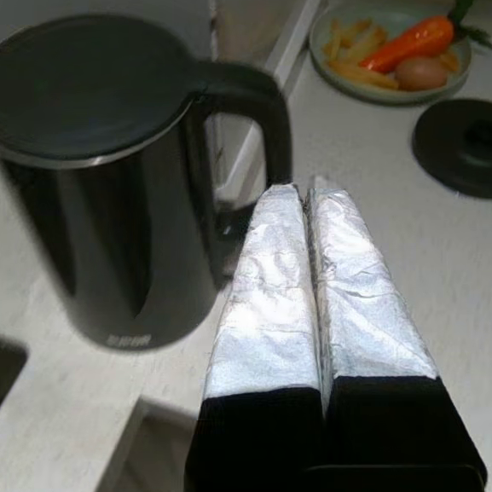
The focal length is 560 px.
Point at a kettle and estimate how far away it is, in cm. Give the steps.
Location: (108, 197)
Endpoints: (28, 224), (278, 87)
Span in the image = √((278 − 28)² + (224 − 87)²) = 285 px
True span ≈ 17.0 cm
Depth = focal length × true span ÷ span in the image = 560 × 17.0 ÷ 285 = 33.4 cm
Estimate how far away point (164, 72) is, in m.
0.313
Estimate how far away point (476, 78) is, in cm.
68.0
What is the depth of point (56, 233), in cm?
33.3
